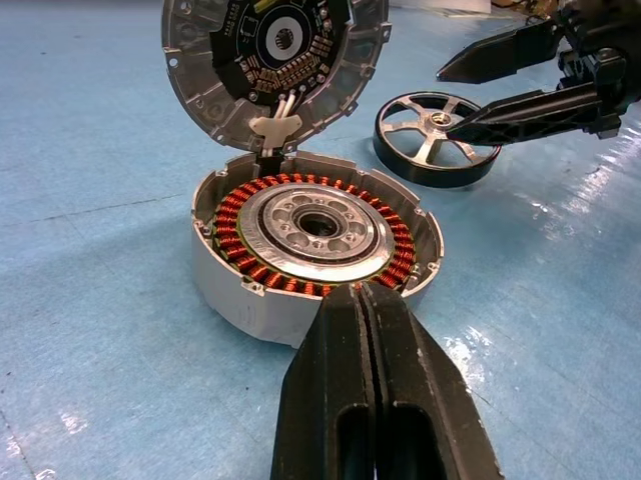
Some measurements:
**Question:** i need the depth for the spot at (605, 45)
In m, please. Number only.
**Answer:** 0.195

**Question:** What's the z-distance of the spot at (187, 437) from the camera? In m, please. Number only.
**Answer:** 0.111

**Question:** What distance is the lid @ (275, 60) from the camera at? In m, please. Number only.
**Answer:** 0.149

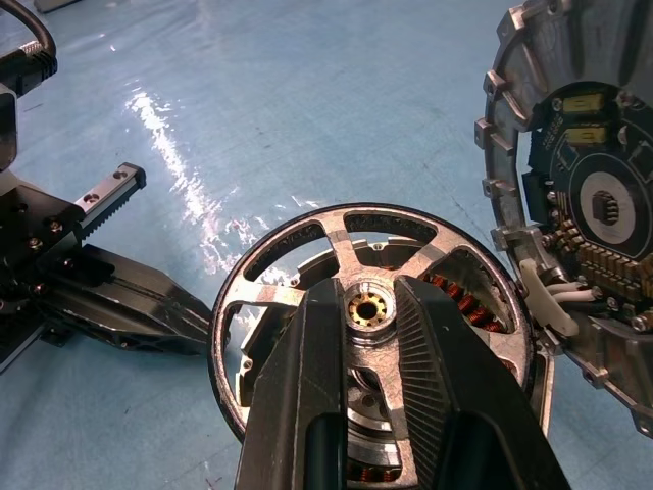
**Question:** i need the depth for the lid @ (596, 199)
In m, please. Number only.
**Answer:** 0.086

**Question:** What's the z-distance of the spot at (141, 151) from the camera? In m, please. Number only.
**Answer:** 0.287

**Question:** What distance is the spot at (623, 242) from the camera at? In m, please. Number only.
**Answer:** 0.083

